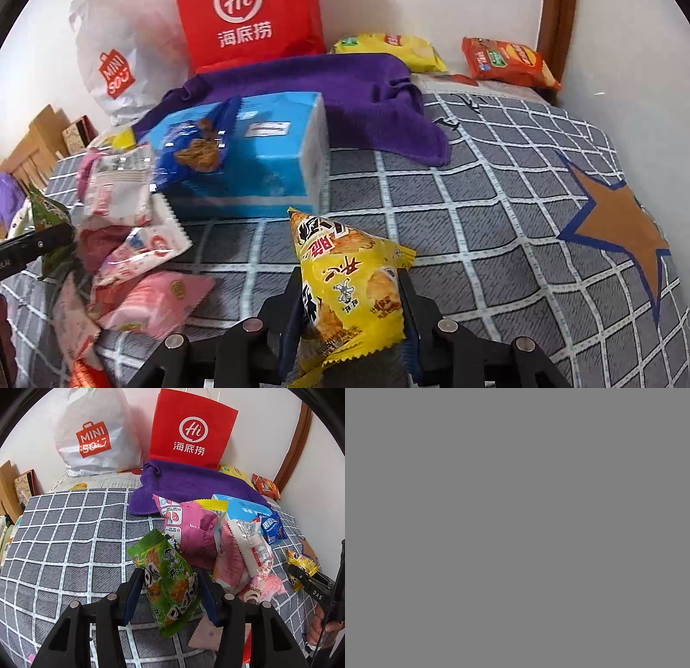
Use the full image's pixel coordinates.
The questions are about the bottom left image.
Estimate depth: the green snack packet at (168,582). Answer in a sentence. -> The distance between the lens and the green snack packet at (168,582) is 9.3 centimeters.
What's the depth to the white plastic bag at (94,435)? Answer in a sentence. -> The range from the camera to the white plastic bag at (94,435) is 21.5 centimeters.
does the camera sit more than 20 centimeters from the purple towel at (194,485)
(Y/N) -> Y
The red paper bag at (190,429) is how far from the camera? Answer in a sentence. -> In camera coordinates, the red paper bag at (190,429) has a depth of 27.5 centimeters.
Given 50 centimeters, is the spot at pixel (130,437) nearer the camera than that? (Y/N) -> Y
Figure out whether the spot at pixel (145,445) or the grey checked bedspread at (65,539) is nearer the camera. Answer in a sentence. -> Looking at the grey checked bedspread at (65,539) and the spot at pixel (145,445), what sits nearer the lens is the grey checked bedspread at (65,539).
